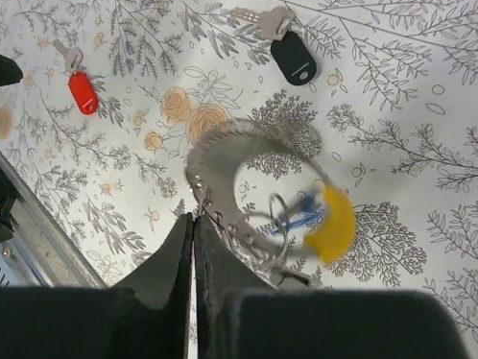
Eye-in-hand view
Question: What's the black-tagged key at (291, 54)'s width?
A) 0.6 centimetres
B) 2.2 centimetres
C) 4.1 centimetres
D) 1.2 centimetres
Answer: B

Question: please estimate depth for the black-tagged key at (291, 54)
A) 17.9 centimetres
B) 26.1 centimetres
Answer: B

